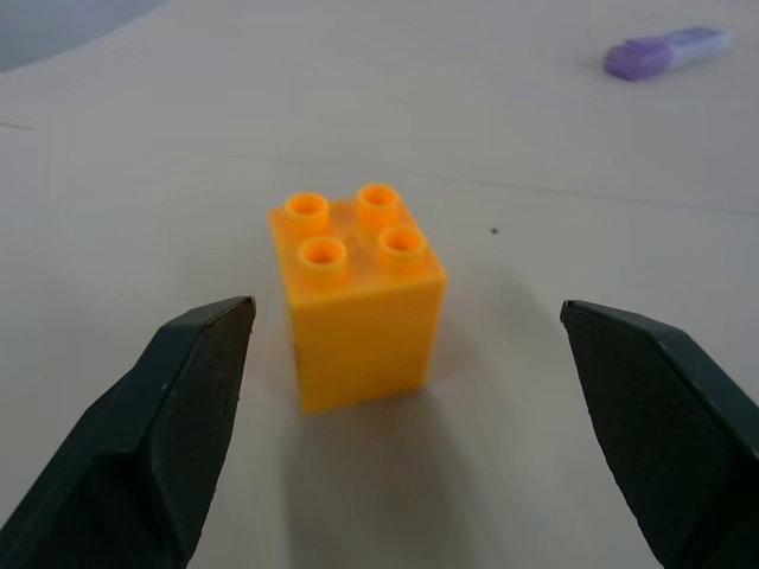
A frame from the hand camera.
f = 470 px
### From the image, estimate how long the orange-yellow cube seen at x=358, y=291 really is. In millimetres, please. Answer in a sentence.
The real-world length of the orange-yellow cube seen at x=358, y=291 comes to approximately 51 millimetres.

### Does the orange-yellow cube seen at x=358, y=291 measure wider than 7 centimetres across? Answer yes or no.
No.

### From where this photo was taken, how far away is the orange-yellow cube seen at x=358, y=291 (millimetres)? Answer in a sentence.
The camera is separated from the orange-yellow cube seen at x=358, y=291 by 97 millimetres.

